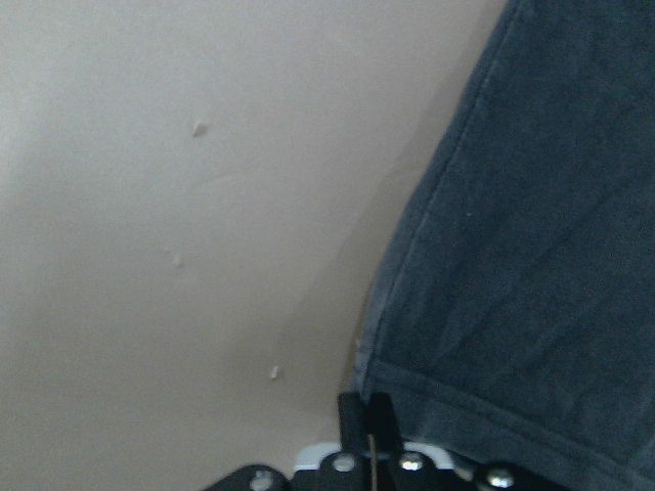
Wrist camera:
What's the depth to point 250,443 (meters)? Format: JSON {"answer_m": 0.184}
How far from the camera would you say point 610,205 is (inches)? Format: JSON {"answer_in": 8.5}
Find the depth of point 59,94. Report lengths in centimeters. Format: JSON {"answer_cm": 16.8}
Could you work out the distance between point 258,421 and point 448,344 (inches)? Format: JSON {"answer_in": 3.3}
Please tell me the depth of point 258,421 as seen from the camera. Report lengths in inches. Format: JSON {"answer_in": 7.3}
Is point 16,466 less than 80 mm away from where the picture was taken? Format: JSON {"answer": false}
